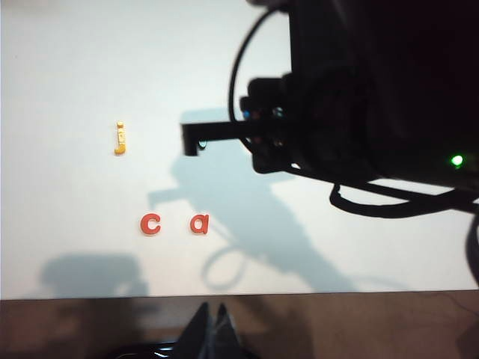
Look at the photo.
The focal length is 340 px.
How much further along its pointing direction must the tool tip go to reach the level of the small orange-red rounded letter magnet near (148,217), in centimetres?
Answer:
26.2 centimetres
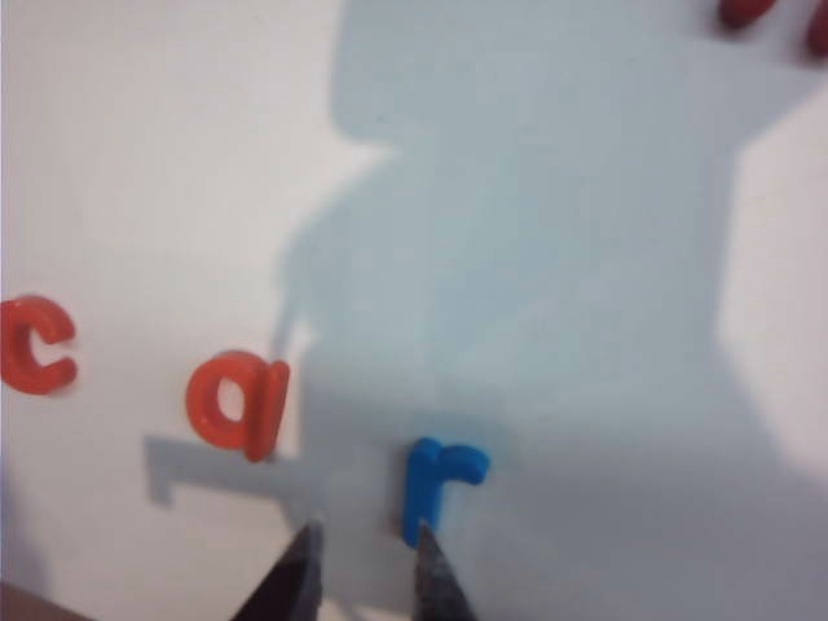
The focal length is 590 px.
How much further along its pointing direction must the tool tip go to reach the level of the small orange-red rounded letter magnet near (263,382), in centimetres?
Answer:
3.9 centimetres
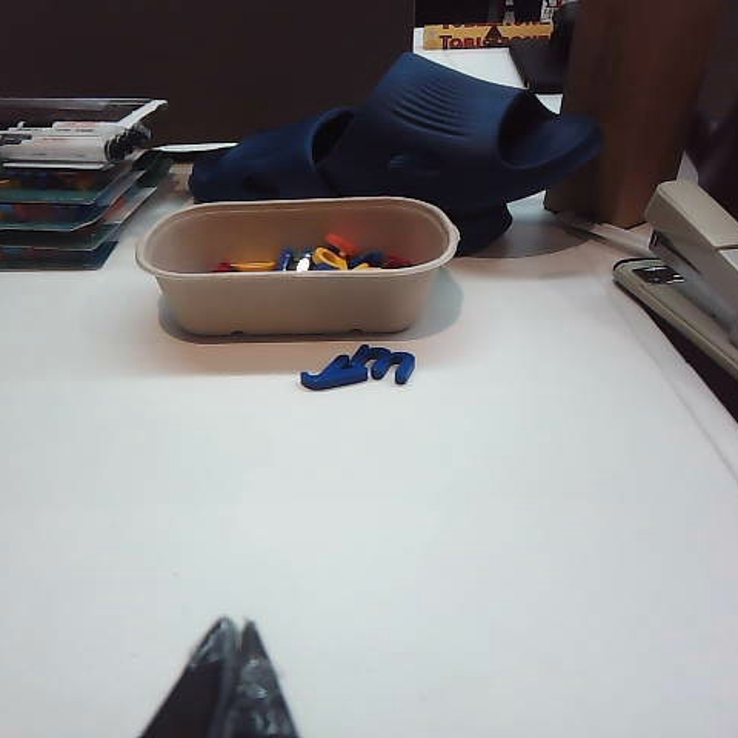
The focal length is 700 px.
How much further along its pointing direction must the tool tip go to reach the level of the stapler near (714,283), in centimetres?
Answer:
28.8 centimetres
